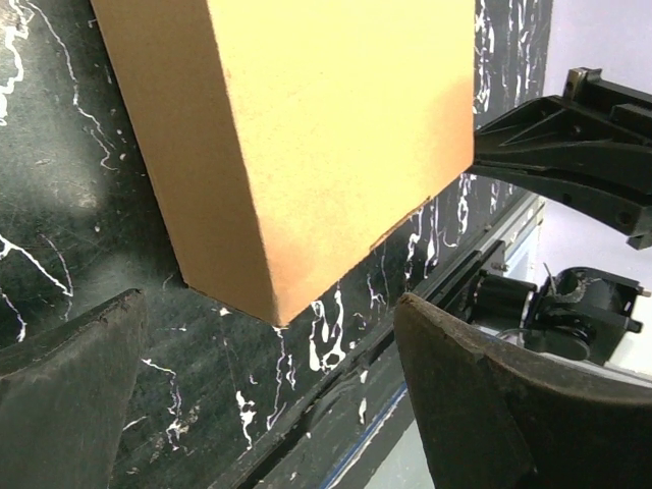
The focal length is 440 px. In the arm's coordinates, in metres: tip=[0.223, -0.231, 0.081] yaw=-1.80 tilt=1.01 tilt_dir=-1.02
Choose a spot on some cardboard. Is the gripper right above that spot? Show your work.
Cardboard: pixel (297, 97)
Spot straight below the gripper: (157, 265)
Gap right in the picture ≈ 0.015 m
Gap up in the picture ≈ 0.066 m
Picture right, in the arm's axes = (cos(yaw), sin(yaw)) = (cos(-1.80), sin(-1.80)) = (-0.227, -0.974)
Picture up, in the arm's axes = (-sin(yaw), cos(yaw)) = (0.974, -0.227)
Move = gap right × picture right + gap up × picture up = 0.015 × (-0.227, -0.974) + 0.066 × (0.974, -0.227) = (0.061, -0.030) m
New position = tip + move = (0.223, -0.231) + (0.061, -0.030) = (0.284, -0.261) m
Length of the move = √(0.061² + (-0.030)²) = 0.068 m
Lined up (within 0.02 m)? 0.068 ≥ 0.02, so no
